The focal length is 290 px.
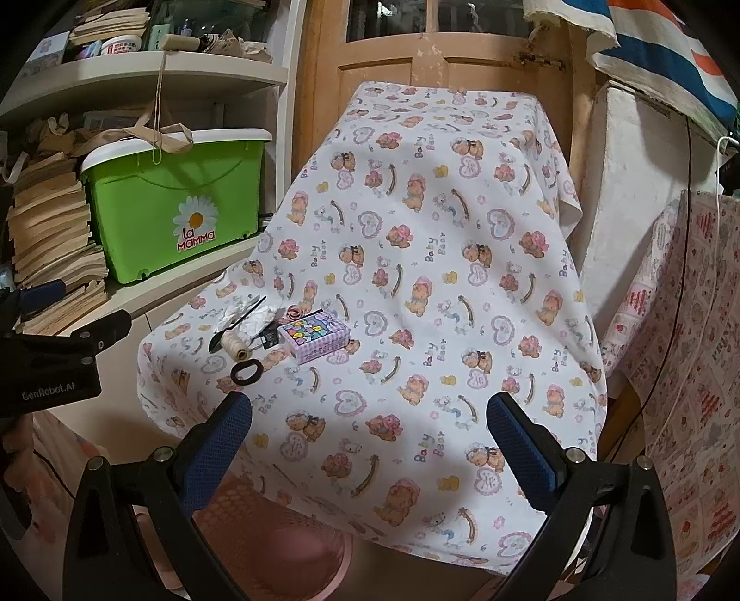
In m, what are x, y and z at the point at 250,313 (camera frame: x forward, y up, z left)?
(0.360, -0.003, 0.161)

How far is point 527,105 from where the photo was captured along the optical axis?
0.332 meters

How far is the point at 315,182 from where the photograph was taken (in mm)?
368

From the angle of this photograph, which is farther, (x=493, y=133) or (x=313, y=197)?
(x=313, y=197)

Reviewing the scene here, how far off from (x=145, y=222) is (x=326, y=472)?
51.8 cm

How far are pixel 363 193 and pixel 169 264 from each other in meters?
0.427

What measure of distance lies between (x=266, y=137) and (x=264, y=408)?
0.596 metres

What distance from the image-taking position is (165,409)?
0.371 m

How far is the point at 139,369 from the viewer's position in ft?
1.069

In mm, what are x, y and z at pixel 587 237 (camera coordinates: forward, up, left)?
(388, 131, -388)

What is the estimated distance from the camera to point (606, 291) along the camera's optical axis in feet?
1.271

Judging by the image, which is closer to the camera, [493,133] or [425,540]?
[425,540]

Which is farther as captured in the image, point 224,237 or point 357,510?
point 224,237

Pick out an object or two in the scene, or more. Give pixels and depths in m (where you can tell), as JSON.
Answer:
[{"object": "pink basket", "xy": [274, 544], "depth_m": 0.404}, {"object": "teddy-bear cloth", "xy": [439, 287], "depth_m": 0.344}, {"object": "pastel patterned box", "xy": [313, 335], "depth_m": 0.317}, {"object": "black ring", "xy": [247, 371]}, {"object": "green LA MAMMA bin", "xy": [175, 203], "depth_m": 0.429}]

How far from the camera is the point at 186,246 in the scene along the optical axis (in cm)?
49.7

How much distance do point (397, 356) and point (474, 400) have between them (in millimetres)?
102

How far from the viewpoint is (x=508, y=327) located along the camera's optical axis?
32.0cm

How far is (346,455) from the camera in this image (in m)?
0.215
